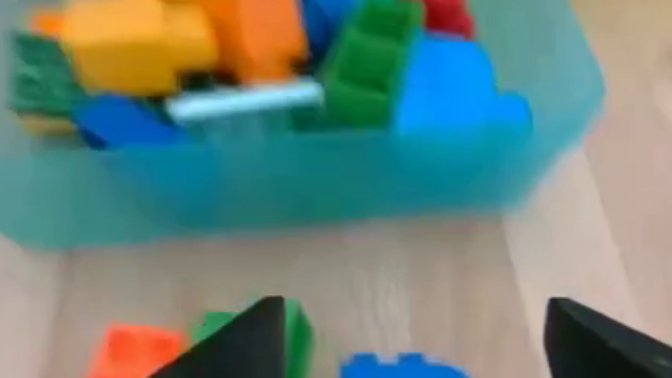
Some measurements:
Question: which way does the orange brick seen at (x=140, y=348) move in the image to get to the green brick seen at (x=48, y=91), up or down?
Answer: up

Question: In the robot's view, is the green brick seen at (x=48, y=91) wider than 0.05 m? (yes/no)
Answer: No.

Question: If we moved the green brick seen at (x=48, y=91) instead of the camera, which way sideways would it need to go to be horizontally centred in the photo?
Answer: right

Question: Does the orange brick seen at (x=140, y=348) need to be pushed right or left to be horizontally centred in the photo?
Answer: right

